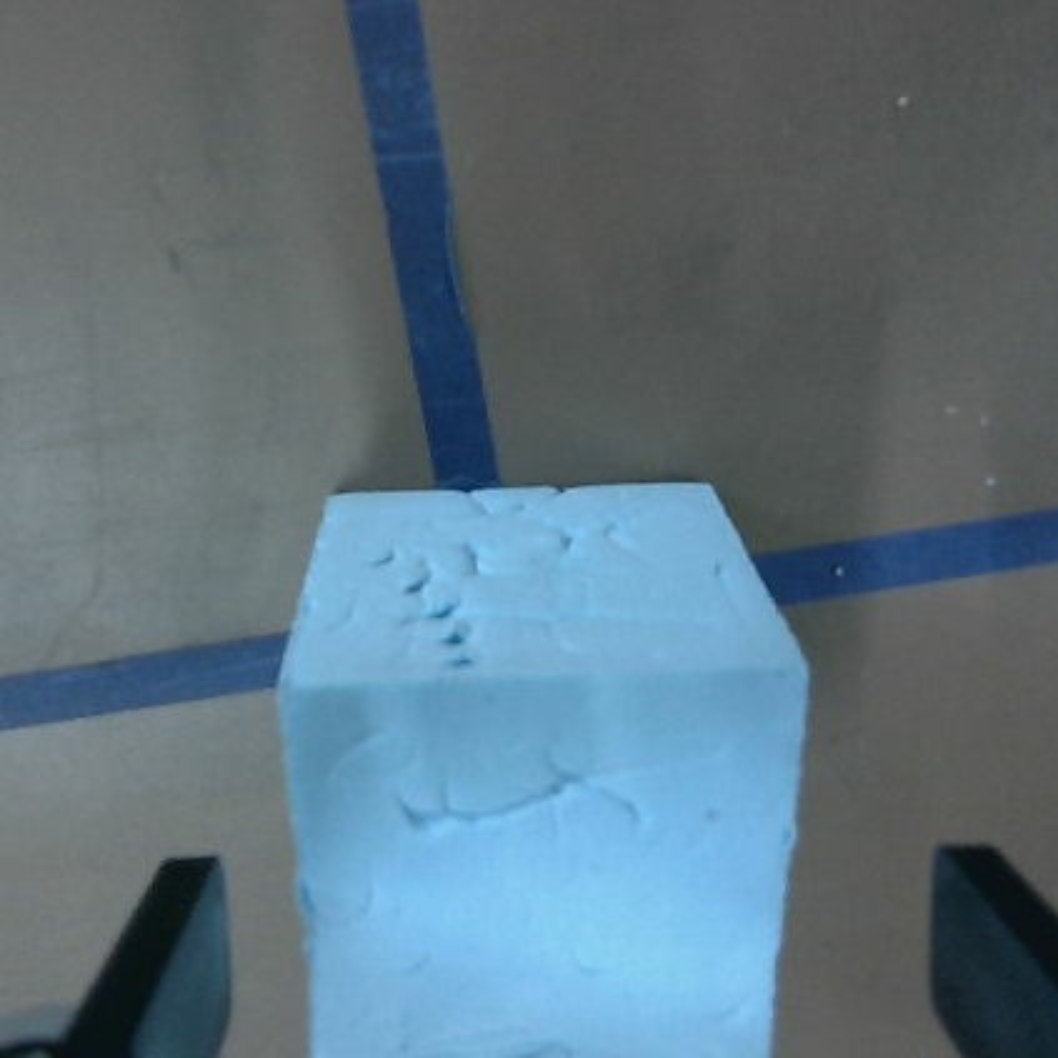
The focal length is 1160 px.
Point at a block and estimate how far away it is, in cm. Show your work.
Location: (544, 786)
Edges: (286, 771), (799, 771)
Span in pixels = 799 - 286 = 513 px
Physical span: about 5.8 cm
Distance from the camera = focal length * physical span / span in pixels = 1160 * 5.8 / 513 = 13.1 cm
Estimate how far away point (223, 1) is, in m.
0.16
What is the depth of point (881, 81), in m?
0.17
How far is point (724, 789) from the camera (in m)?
0.13
